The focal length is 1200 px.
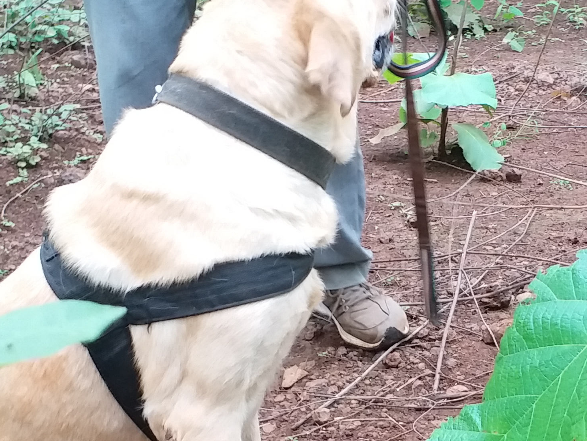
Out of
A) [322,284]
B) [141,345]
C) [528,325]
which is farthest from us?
[322,284]

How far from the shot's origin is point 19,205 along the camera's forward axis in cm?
536

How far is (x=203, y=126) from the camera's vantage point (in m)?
2.65

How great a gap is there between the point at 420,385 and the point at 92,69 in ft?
12.8

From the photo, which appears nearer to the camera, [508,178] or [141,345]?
[141,345]

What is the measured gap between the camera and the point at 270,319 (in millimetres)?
2577

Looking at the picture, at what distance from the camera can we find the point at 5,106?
6.34 meters

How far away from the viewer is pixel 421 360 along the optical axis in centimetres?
391

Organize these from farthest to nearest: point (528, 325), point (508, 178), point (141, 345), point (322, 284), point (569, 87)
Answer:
point (569, 87), point (508, 178), point (322, 284), point (141, 345), point (528, 325)

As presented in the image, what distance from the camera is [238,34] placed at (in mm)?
2714

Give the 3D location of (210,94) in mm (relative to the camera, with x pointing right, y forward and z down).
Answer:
(-174, 2665, -269)

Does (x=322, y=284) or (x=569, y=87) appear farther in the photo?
(x=569, y=87)

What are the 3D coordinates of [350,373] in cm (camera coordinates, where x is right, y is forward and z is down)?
(19, 391, 50)

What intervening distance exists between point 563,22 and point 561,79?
1.26 meters

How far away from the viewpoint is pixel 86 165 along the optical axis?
5680mm

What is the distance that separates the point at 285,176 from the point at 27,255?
241 cm

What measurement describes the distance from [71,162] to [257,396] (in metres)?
3.29

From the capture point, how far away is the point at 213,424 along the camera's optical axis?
2.59 meters

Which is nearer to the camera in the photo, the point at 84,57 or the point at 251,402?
the point at 251,402

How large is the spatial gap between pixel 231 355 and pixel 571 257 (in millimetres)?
2166

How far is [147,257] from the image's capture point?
101 inches

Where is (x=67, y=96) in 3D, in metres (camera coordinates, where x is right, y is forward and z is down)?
(-1.20, 6.70, -0.65)

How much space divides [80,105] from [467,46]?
2.40 meters
